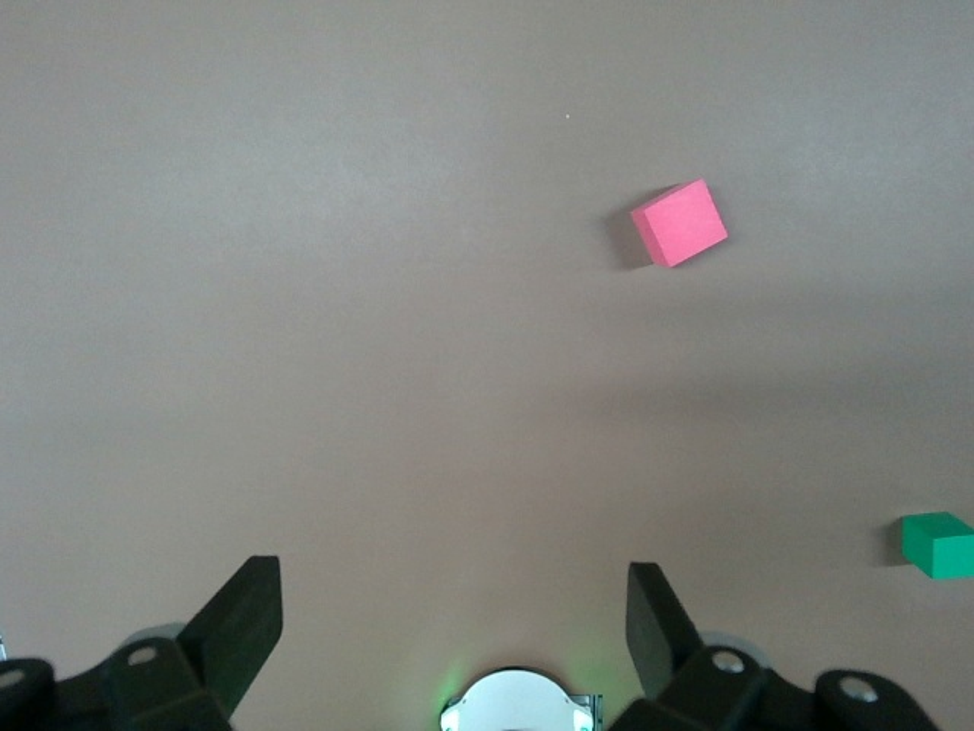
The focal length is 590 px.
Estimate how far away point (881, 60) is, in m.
0.551
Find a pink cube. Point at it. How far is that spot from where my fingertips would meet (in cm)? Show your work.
Where the fingertips would meet: pixel (454, 595), depth ≈ 16.4 cm
Pink cube: pixel (677, 224), depth ≈ 53.6 cm
Ahead = object depth - fingertip depth = 53.6 - 16.4 = 37.2 cm
Right of the fingertips ≈ 18.0 cm
Down from the fingertips ≈ -19.6 cm
Total distance = √(ahead² + right² + down²) = √(37.2² + 18.0² + (-19.6)²) = 45.7 cm
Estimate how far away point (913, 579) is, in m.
0.676
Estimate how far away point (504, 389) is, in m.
0.637
